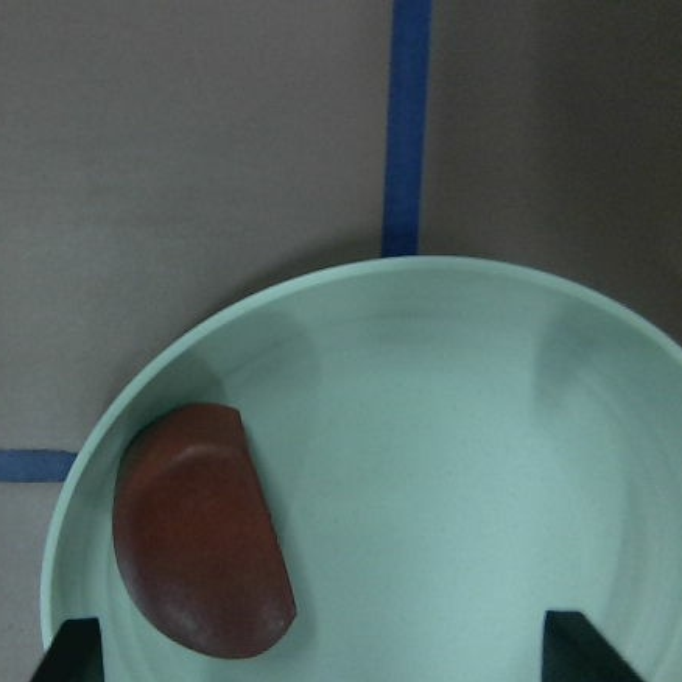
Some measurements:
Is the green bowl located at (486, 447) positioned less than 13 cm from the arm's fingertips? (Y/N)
Y.
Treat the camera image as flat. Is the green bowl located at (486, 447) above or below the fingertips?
Above.
